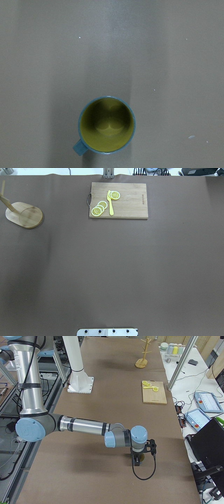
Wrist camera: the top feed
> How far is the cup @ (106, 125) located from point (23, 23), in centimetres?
27.4 cm
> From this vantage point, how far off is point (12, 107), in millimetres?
325 mm
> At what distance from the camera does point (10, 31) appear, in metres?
0.338 m
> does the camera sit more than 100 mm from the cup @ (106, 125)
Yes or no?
yes
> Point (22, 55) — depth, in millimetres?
334 mm
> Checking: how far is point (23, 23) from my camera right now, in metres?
0.340 m
